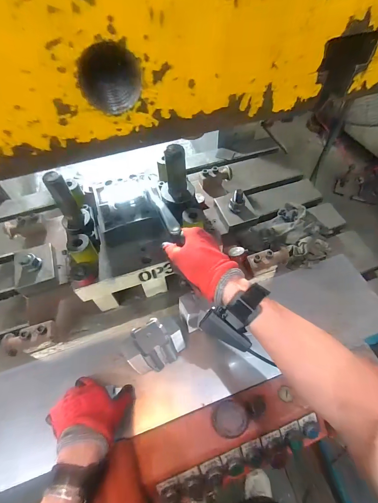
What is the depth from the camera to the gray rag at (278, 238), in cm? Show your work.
Edges: (249, 264), (330, 231)
Actual size across the line of sight: about 22.6 cm
Size in the image = sqrt((330 - 249)^2 + (264 - 231)^2) = 87 px
Focal length: about 260 px
Distance = focal length * actual size / size in the image = 260 * 22.6 / 87 = 67.5 cm
